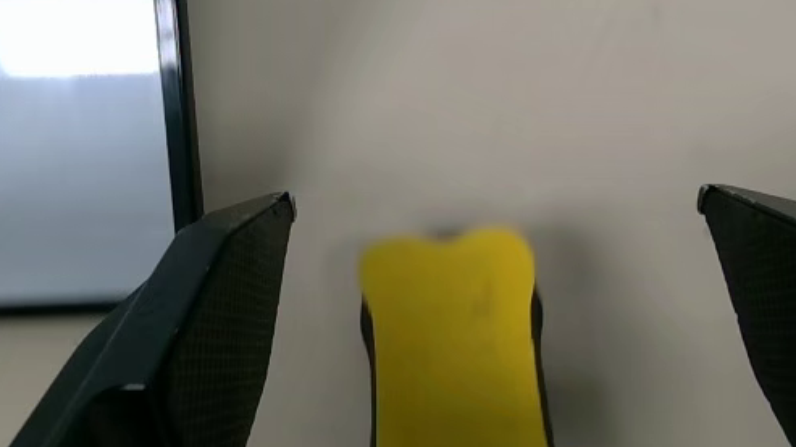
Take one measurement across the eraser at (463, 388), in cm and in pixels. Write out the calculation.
Actual size ≈ 2.9 cm
Edge pixels: (372, 392), (543, 386)
Apparent size = sqrt((543 - 372)^2 + (392 - 386)^2) = 171 px
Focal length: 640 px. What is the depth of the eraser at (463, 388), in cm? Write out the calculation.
Depth = focal length * actual size / apparent size = 640 * 2.9 / 171 = 10.9 cm
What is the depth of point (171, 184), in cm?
13.4
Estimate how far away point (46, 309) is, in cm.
13.7
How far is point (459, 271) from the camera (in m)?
0.12
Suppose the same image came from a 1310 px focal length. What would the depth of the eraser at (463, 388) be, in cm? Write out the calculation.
Depth = focal length * actual size / apparent size = 1310 * 2.9 / 171 = 22.2 cm
